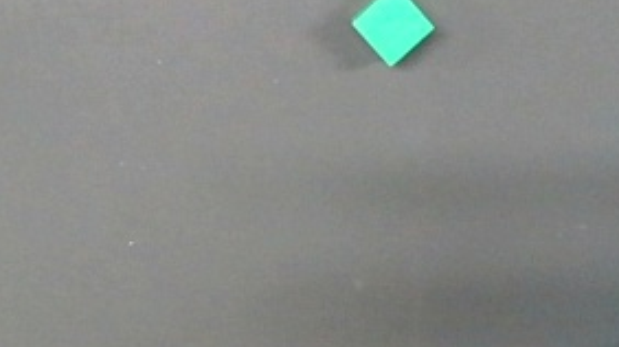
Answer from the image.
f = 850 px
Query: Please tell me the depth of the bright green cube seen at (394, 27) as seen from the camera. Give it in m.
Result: 0.533 m.
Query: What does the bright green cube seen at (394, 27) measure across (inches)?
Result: 1.4 in.
